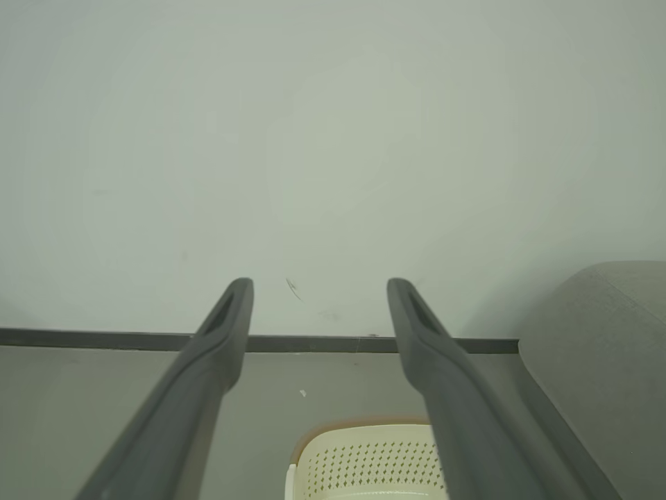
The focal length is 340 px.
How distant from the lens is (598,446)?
482mm

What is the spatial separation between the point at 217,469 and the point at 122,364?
299 millimetres

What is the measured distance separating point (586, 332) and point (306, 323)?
19.53 inches

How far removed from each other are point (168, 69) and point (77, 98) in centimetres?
14.3

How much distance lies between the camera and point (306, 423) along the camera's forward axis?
0.603m

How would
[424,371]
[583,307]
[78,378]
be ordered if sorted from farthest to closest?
[78,378]
[583,307]
[424,371]

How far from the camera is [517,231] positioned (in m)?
0.644

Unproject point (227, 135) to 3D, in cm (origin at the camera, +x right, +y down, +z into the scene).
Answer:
(-16.0, -17.3, 50.3)

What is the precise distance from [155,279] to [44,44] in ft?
1.312

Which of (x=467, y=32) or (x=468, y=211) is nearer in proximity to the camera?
(x=467, y=32)

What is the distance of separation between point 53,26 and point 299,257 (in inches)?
19.30

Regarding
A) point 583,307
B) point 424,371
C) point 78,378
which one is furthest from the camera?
point 78,378

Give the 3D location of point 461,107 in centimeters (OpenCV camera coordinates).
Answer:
(19.7, -21.9, 51.1)

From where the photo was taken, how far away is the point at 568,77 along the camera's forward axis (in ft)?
1.635

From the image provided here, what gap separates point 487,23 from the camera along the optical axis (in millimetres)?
451

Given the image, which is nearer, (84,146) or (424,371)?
(424,371)

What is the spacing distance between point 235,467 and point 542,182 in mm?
699

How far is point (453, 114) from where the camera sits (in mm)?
516

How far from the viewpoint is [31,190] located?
1.698ft

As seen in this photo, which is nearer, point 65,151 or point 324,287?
point 65,151

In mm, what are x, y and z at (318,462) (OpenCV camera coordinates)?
(-20, 291, 464)

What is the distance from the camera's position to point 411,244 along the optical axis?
639mm

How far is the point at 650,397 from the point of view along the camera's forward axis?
0.420 m
